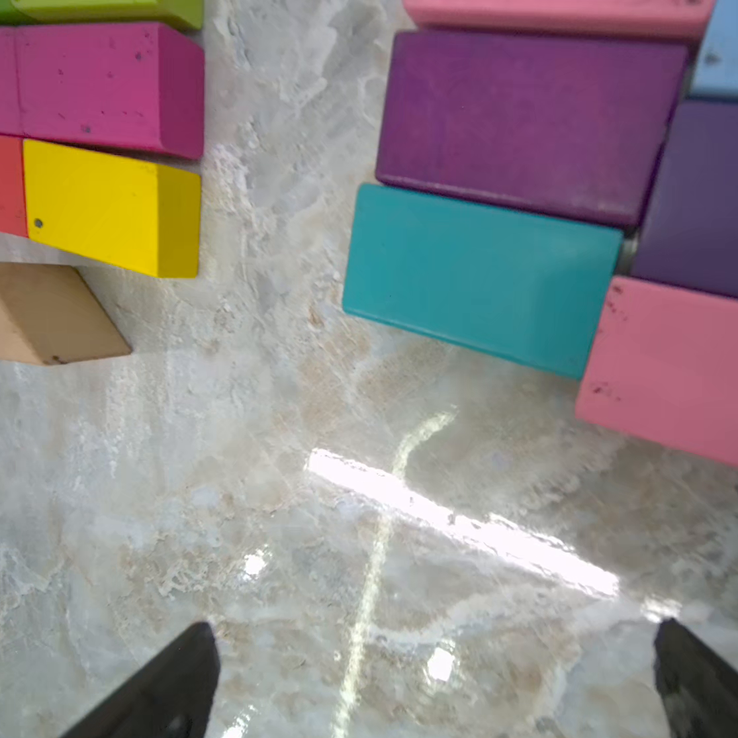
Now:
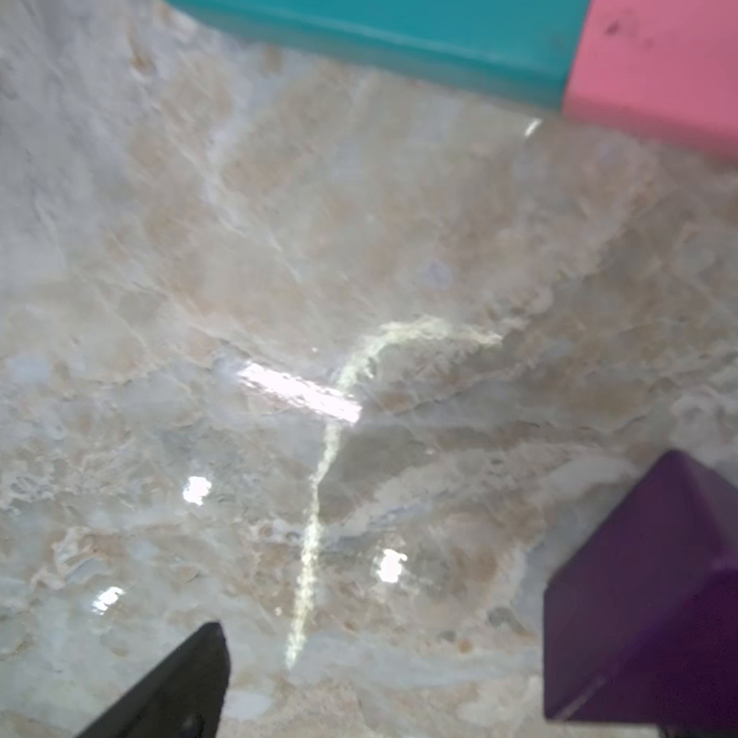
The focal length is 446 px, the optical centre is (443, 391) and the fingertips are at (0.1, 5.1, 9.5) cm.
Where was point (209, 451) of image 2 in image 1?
[325, 567]
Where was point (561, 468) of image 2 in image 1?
[591, 605]
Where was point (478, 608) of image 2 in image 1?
[528, 716]
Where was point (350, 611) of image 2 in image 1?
[422, 707]
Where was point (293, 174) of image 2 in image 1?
[404, 391]
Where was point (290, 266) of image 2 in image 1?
[398, 446]
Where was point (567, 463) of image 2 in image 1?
[595, 602]
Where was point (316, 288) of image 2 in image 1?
[414, 462]
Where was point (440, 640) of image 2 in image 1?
out of view
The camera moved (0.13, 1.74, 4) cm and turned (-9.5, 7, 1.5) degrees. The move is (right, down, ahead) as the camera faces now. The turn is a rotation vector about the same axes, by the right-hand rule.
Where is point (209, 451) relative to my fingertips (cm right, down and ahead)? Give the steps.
Match in image 1: (325, 567)
Lens distortion: small
Without the rotation = (325, 567) rotated by (9.5, -7, -1.5) degrees = (276, 495)
Disparity in x = 276 - 209 = 67 px
Pixels from centre = 276 - 443 = -167 px
Depth = (focal length · move right - pixels from centre · move ahead) / disparity = (446 · 0.13 - (-167) · 4) / 67 = (57.98 - (-668)) / 67 = 725.98 / 67 = 10.8 cm
Right of the camera ≈ -5.6 cm
Down from the camera ≈ 1.3 cm
From the fingertips = (right, down, depth) - fingertips = (-5.6, 1.3, 10.8) - (0.1, 5.1, 9.5) = (-5.7, -3.8, 1.3) cm
Would the fingertips close on that exact spot? no
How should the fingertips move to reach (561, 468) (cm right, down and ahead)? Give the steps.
Match in image 1: (591, 605)
Lens distortion: small, but non-square pixels can throw off triangulation
Estimated depth ≈ 9.1 cm
Right of the camera = (x - centre x) · depth / focal length = (561 - 443) · 9.1 / 446 = 2.4 cm
Down from the camera = (y - centre y) · depth / focal length = (468 - 391) · 9.1 / 446 = 1.6 cm
From the fingertips = (right, down, depth) - fingertips = (2.4, 1.6, 9.1) - (0.1, 5.1, 9.5) = (2.3, -3.5, -0.4) cm
Would the fingertips close on that exact spot? no
